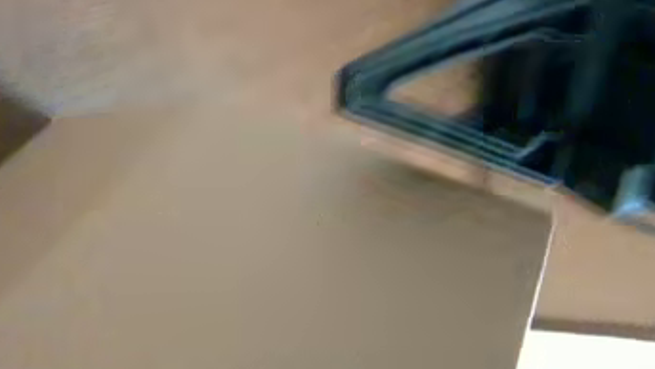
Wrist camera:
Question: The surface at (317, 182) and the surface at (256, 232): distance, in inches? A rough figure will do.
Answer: 1 in

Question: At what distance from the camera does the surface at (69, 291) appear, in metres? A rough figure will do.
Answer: 0.17 m

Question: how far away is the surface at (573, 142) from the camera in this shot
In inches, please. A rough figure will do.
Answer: 9 in

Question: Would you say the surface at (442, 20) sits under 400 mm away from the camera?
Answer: Yes

